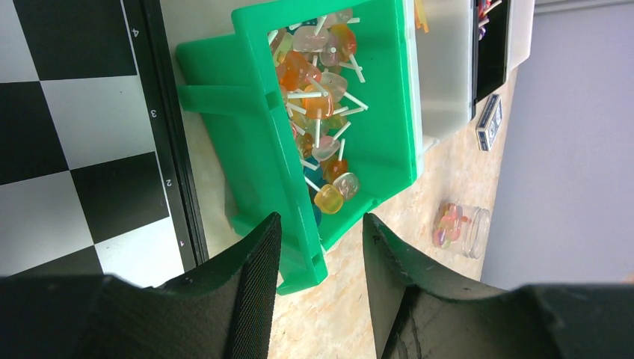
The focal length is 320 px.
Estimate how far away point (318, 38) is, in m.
0.189
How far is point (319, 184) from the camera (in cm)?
25.3
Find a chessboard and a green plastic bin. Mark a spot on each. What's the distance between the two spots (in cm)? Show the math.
Chessboard: pixel (99, 216), depth ~ 14.4 cm
Green plastic bin: pixel (229, 91), depth ~ 14.1 cm
Offset in the image plane ~ 8.1 cm
Depth offset = 14.4 - 14.1 = 0.3 cm
Distance = sqrt(offset in the image plane**2 + depth offset**2) = sqrt(8.1**2 + 0.3**2) = 8.1 cm
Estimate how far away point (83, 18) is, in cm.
12.6
